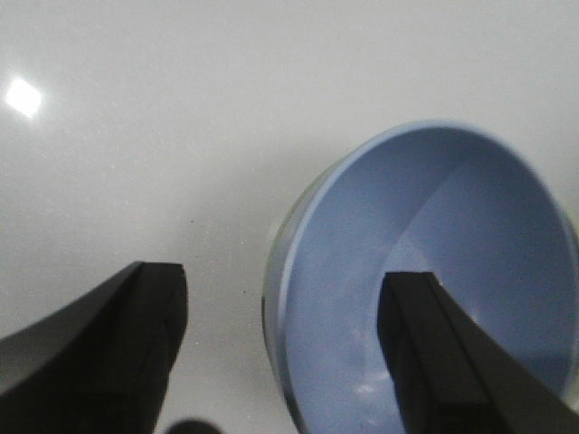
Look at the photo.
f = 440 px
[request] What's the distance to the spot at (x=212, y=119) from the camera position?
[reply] 23.4 cm
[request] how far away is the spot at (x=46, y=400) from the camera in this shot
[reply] 6.7 cm
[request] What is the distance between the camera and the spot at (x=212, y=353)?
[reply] 22.5 cm
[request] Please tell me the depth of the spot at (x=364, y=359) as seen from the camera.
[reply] 20.4 cm
